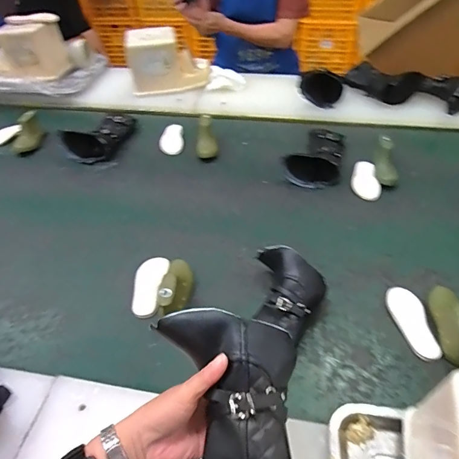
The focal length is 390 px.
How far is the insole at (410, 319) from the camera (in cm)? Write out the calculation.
Opposite edges: (394, 286), (431, 360)
True span ≈ 14.2 cm
Span in pixels = √((431 − 394)² + (360 − 286)²) = 83 px
Distance from the camera = focal length × true span / span in pixels = 390 × 14.2 / 83 = 66.7 cm
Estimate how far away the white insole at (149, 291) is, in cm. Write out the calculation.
Opposite edges: (156, 257), (138, 318)
True span ≈ 11.8 cm
Span in pixels = √((156 − 138)² + (318 − 257)²) = 64 px
Distance from the camera = focal length × true span / span in pixels = 390 × 11.8 / 64 = 71.9 cm
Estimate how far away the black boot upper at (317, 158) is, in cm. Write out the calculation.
Opposite edges: (282, 158), (341, 158)
True span ≈ 14.7 cm
Span in pixels = 341 − 282 = 59 px
Distance from the camera = focal length × true span / span in pixels = 390 × 14.7 / 59 = 97.2 cm
